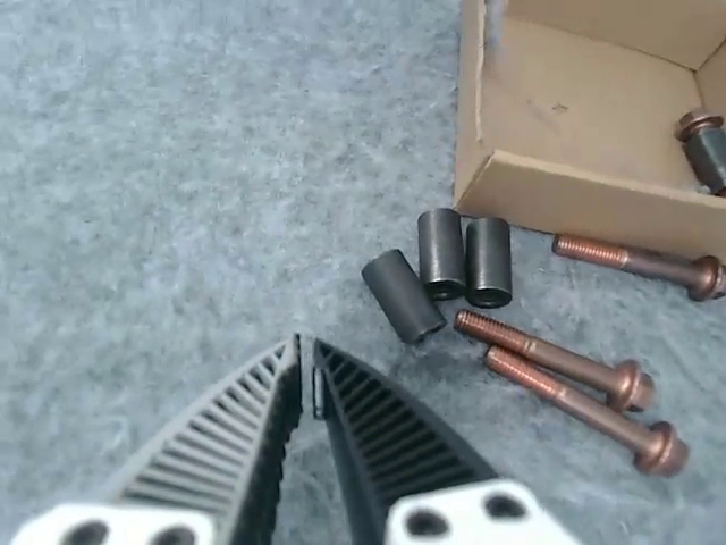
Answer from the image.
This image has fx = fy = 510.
The breadth of the dark metal sleeve near (412, 312) is about 1.6 centimetres.
The longest measurement of the dark metal sleeve near (412, 312) is around 3.2 centimetres.
As the crow flies, the copper bolt near (661, 453) to the dark metal sleeve near (412, 312) is 9.8 centimetres.
Of the cardboard box near (568, 148) and the dark metal sleeve near (412, 312), the one in front from the camera's view is the dark metal sleeve.
